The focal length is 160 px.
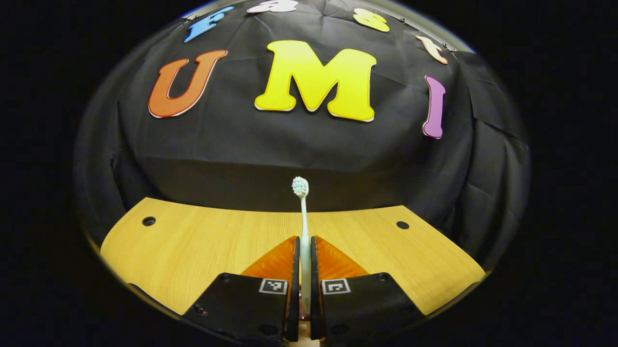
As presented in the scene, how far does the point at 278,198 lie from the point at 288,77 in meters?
0.40

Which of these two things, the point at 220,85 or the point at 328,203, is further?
the point at 328,203

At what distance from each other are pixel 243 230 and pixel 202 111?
391mm

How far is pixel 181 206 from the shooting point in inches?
14.72

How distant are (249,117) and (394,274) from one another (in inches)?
22.87

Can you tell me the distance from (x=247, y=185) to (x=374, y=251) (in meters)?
0.41

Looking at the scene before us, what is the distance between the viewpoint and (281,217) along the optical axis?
444 millimetres

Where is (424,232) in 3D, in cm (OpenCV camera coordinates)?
(42.7, 23.1, 40.9)

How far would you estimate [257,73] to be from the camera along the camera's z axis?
325 millimetres

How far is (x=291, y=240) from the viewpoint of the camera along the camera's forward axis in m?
0.13

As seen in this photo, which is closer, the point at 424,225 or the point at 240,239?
the point at 240,239

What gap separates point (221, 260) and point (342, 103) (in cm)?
52.9

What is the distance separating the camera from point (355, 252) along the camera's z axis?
0.34 m

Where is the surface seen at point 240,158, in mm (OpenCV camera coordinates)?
(-181, -54, 383)

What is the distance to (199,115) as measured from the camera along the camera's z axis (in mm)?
322

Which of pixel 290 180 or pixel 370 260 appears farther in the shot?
pixel 290 180

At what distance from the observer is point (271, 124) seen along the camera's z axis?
0.38 meters

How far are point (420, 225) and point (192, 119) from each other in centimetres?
86.9

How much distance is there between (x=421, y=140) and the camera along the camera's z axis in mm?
444

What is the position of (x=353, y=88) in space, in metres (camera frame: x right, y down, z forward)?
(0.132, -0.292, 0.368)

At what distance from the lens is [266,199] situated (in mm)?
446
